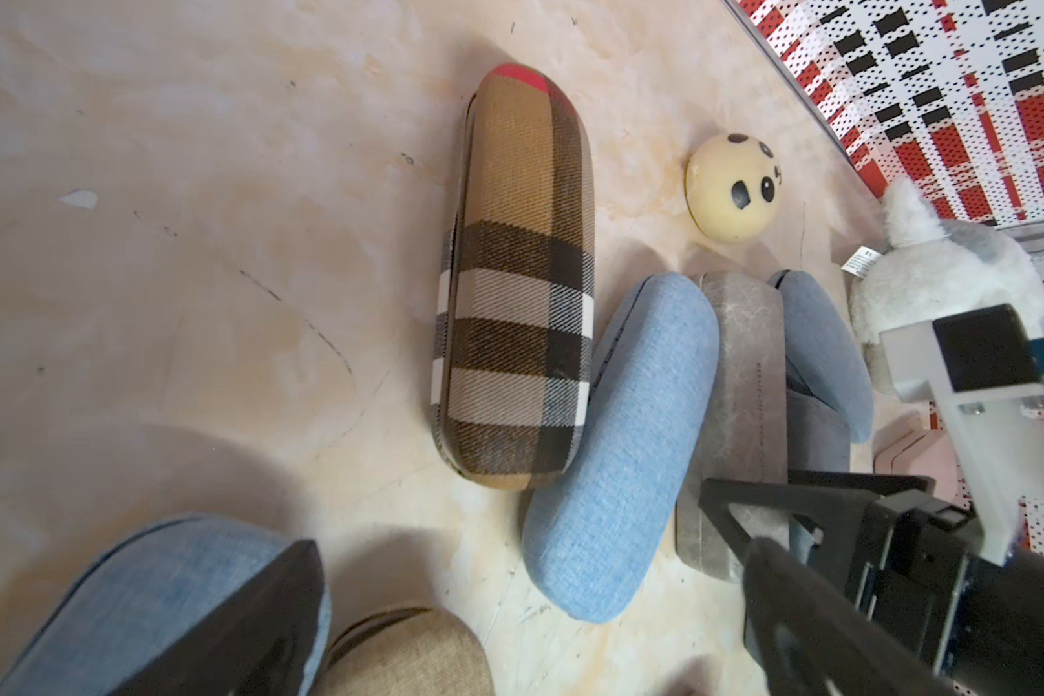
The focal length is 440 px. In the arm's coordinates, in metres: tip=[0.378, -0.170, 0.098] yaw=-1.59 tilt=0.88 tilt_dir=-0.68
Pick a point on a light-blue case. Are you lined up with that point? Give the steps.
Light-blue case: pixel (622, 444)
Where the gripper would land if it went straight down: (394, 496)
Error right in the image ≈ 0.083 m
Error up in the image ≈ 0.017 m
Image right, in the arm's axes = (cos(yaw), sin(yaw)) = (cos(-1.59), sin(-1.59)) = (-0.019, -1.000)
Image up, in the arm's axes = (-sin(yaw), cos(yaw)) = (1.000, -0.019)
Move = error right × image right + error up × image up = 0.083 × (-0.019, -1.000) + 0.017 × (1.000, -0.019) = (0.015, -0.083) m
New position = tip + move = (0.378, -0.170) + (0.015, -0.083) = (0.393, -0.253) m
Length of the move = √(0.015² + (-0.083)²) = 0.084 m
Lined up (within 0.02 m)? 0.084 ≥ 0.02, so no
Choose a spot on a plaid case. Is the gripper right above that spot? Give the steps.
Plaid case: pixel (522, 282)
Where the gripper would land if it went straight down: (394, 496)
Error right in the image ≈ 0.027 m
Error up in the image ≈ 0.073 m
Image right, in the arm's axes = (cos(yaw), sin(yaw)) = (cos(-1.59), sin(-1.59)) = (-0.019, -1.000)
Image up, in the arm's axes = (-sin(yaw), cos(yaw)) = (1.000, -0.019)
Move = error right × image right + error up × image up = 0.027 × (-0.019, -1.000) + 0.073 × (1.000, -0.019) = (0.072, -0.028) m
New position = tip + move = (0.378, -0.170) + (0.072, -0.028) = (0.450, -0.198) m
Length of the move = √(0.072² + (-0.028)²) = 0.077 m
Lined up (within 0.02 m)? 0.077 ≥ 0.02, so no
